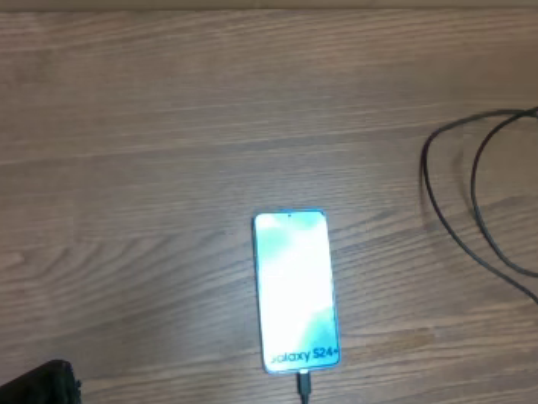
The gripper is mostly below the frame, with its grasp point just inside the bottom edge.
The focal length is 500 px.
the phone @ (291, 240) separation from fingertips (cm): 41.2
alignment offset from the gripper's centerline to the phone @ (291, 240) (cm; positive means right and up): -2.7, -17.6
